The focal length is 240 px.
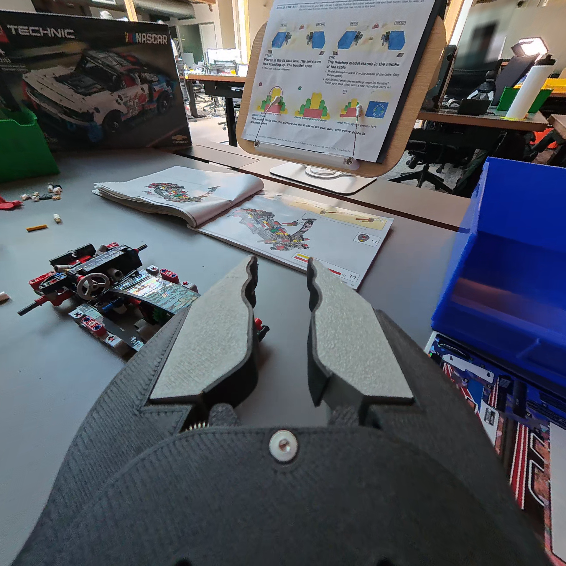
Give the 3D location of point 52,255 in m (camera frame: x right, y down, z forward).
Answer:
(-0.298, -0.036, 0.307)

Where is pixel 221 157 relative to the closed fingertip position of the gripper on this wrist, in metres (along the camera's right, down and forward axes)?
(-0.171, -0.334, 0.508)

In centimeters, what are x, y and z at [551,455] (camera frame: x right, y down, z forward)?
(17.8, 11.4, 15.7)

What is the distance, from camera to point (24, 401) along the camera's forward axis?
0.174 metres

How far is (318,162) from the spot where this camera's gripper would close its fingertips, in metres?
0.354

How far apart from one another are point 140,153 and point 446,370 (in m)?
0.844

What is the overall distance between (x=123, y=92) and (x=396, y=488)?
91.1cm

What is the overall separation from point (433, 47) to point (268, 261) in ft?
1.337

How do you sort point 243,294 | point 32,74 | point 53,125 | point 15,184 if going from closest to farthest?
point 243,294 < point 15,184 < point 32,74 < point 53,125

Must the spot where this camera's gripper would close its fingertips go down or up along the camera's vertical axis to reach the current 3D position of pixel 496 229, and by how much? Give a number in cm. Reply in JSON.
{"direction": "up", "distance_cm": 6.9}

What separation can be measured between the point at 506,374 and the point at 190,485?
10.24 inches

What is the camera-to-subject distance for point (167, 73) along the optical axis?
0.635 metres

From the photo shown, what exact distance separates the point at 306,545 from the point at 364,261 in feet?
0.987

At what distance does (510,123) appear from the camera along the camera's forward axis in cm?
107.2

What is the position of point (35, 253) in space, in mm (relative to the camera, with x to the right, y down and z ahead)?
(-322, -39, 309)

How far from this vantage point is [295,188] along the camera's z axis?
0.504 m

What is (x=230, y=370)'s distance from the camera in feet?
0.226

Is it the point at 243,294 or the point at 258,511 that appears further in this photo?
the point at 243,294

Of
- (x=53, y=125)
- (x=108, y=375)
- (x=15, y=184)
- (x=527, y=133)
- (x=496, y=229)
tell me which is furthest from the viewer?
(x=527, y=133)

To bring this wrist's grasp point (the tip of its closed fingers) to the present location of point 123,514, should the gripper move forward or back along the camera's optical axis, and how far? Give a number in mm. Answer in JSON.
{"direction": "back", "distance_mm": 112}

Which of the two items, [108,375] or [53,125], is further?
[53,125]

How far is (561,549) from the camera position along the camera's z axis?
125mm

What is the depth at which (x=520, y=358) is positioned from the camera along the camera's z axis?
18.2 cm

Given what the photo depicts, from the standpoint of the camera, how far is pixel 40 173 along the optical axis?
0.511m

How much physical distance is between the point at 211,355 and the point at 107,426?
0.029 m

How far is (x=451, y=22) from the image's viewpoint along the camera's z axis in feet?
13.564

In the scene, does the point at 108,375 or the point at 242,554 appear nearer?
the point at 242,554
